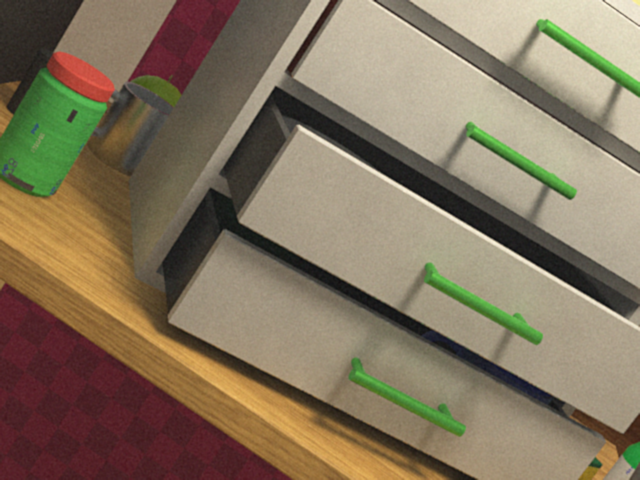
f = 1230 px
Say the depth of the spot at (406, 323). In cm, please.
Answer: 127.9 cm
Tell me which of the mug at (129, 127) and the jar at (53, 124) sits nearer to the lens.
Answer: The jar
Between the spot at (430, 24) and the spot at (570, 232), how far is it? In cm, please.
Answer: 22.6 cm
